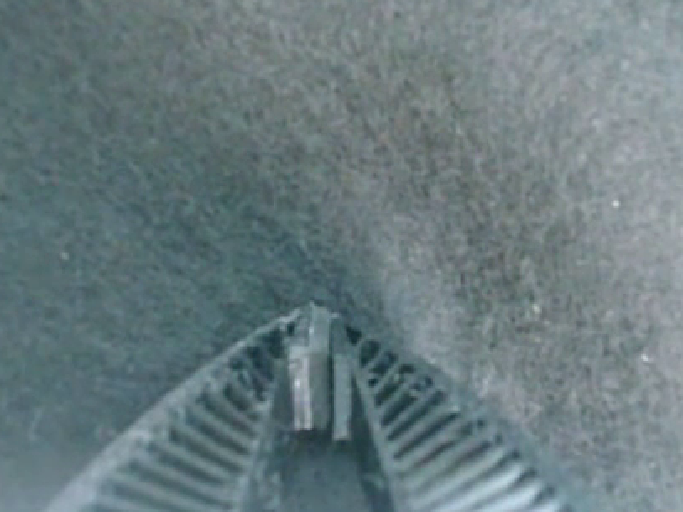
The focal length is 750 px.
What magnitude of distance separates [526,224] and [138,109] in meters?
0.067

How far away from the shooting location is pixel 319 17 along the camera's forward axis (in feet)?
0.409

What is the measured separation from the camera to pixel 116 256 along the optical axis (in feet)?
0.401

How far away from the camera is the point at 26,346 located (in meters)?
0.120

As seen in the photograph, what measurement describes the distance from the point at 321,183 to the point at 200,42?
0.098 ft

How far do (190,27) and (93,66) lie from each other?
1.6 centimetres

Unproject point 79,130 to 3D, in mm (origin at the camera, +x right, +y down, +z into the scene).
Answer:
(-40, -20, 120)

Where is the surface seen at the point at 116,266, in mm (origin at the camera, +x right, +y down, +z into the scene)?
(-35, 1, 122)

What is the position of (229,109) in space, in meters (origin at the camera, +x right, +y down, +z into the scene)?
(-0.018, -0.024, 0.124)

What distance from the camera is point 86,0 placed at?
0.389 feet

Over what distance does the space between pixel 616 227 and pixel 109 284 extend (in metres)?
0.085

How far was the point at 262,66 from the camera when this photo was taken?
0.124 metres

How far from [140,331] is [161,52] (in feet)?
0.146

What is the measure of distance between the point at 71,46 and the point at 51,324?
0.141 ft

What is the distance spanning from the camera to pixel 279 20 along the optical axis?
4.88 inches

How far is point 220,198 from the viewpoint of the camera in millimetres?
125

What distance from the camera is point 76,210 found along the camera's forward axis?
0.121 metres

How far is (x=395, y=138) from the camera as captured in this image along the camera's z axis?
12.8 cm
